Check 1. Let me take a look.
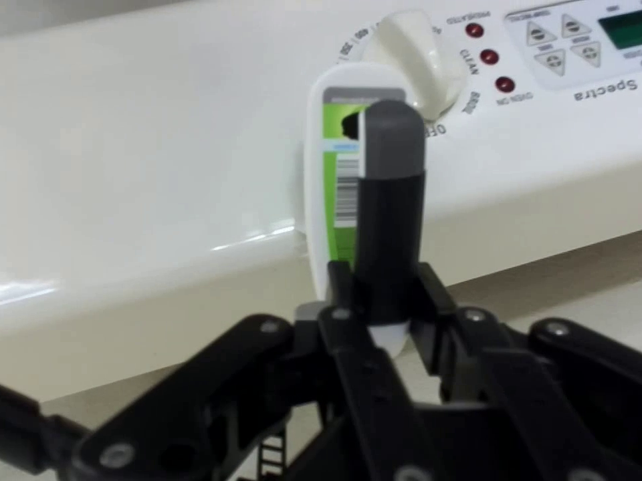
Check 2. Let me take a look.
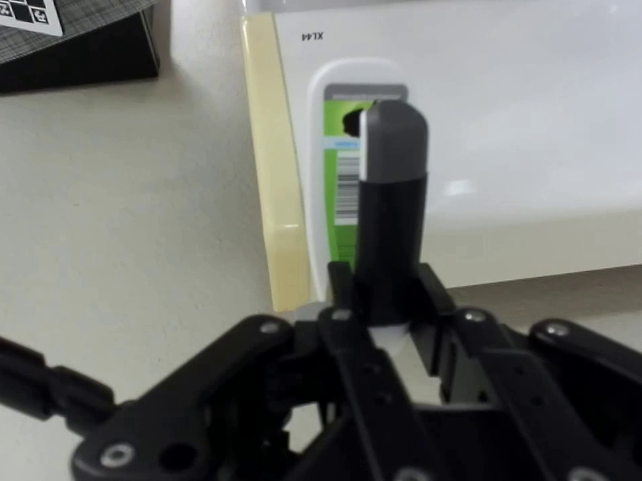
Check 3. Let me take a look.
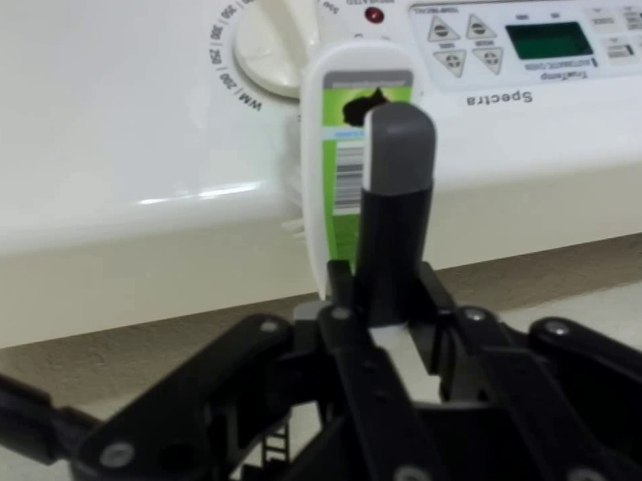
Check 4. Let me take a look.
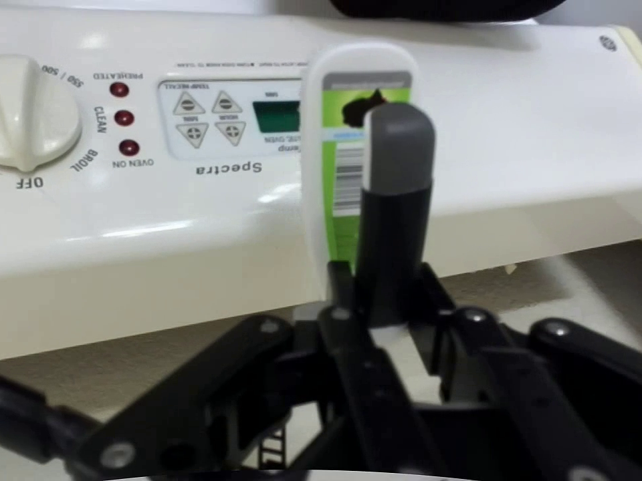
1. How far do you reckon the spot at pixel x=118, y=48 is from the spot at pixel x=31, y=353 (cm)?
16.4
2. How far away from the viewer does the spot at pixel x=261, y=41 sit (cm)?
28.9
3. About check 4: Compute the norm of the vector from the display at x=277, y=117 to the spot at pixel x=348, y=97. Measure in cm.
11.9
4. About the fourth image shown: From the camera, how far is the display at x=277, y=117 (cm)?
27.2
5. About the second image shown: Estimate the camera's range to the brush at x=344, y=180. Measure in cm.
16.9
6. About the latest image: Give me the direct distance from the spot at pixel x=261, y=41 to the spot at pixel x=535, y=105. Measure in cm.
19.4
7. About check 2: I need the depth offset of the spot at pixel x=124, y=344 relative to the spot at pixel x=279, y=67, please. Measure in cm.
16.5
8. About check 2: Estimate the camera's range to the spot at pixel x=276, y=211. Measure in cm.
25.1
